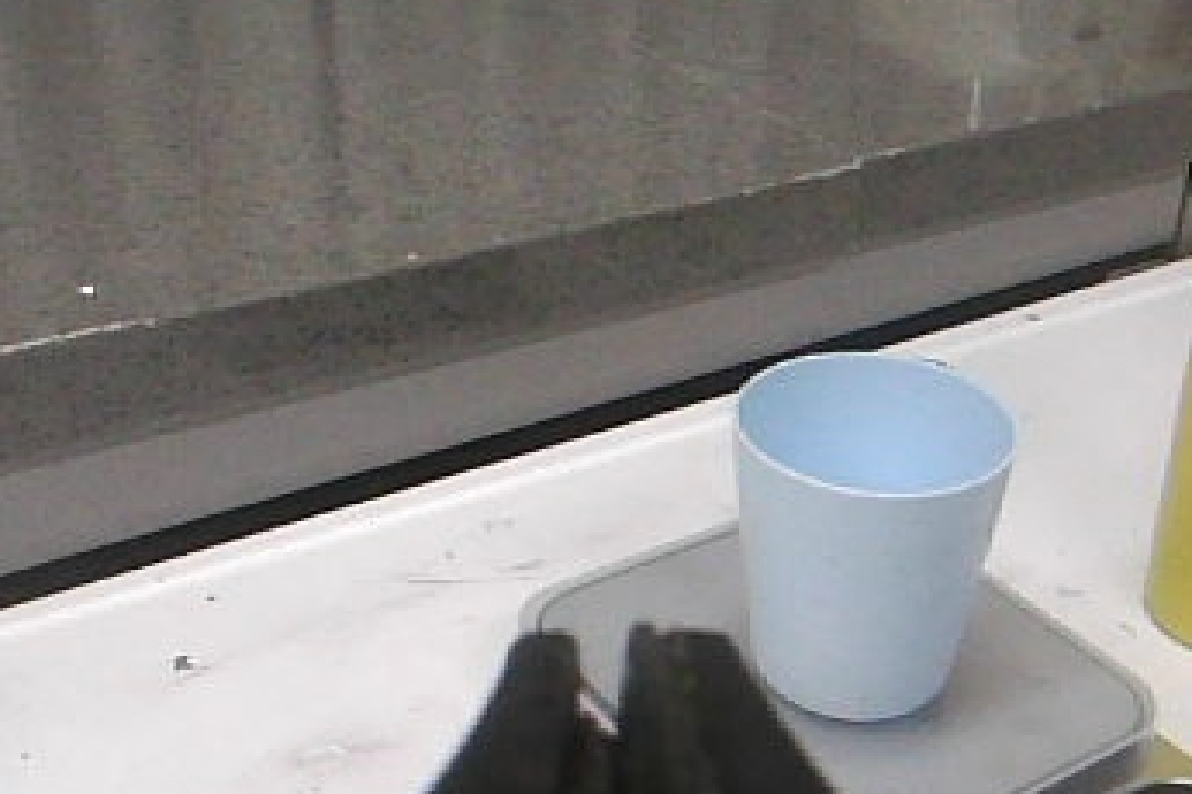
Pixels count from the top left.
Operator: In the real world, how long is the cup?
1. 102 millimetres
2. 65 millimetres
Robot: 1.
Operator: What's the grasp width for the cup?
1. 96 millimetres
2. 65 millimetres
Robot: 2.
